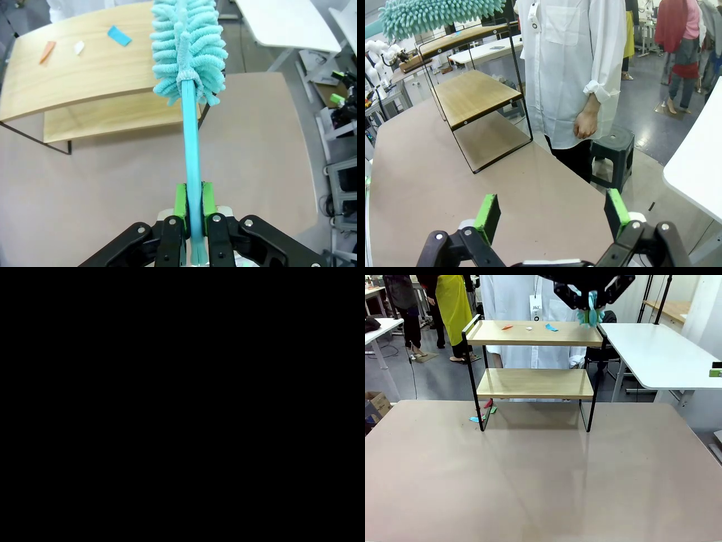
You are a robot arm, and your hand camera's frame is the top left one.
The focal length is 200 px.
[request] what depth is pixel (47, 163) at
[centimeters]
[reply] 56.5
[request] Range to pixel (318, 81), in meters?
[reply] 1.750
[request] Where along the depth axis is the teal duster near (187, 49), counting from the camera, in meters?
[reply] 0.130
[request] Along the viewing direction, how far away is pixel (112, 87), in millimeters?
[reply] 276
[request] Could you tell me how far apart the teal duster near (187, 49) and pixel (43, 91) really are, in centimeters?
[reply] 26.4
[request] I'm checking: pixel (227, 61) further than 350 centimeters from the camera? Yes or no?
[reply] no
